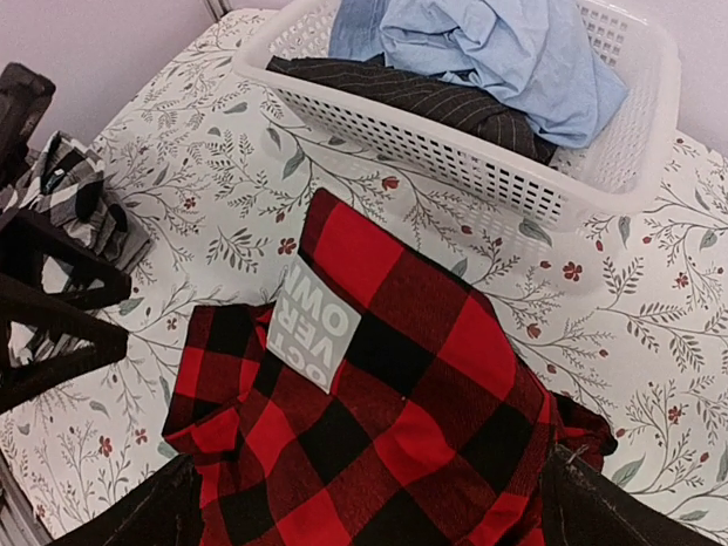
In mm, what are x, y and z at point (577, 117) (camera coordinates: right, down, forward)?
(188, -137, 299)

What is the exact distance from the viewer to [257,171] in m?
0.376

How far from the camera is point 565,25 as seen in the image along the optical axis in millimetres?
271

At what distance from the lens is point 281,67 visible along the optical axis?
311 mm

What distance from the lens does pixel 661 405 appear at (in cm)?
23.0

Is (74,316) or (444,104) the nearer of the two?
(74,316)

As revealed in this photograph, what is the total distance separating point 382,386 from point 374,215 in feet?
0.563

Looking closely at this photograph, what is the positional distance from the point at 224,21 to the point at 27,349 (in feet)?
1.821

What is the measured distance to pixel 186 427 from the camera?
25.7 centimetres

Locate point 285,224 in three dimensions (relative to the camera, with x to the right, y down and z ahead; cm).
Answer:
(-6.9, -4.3, 34.4)

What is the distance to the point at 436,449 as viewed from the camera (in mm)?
183

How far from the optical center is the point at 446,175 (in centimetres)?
31.1

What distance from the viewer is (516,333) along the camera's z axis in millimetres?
274

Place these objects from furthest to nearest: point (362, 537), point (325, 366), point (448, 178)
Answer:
point (448, 178) > point (325, 366) > point (362, 537)

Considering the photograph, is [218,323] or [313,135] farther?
[313,135]

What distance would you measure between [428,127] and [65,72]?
54.3 centimetres

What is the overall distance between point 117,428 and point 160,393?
58mm
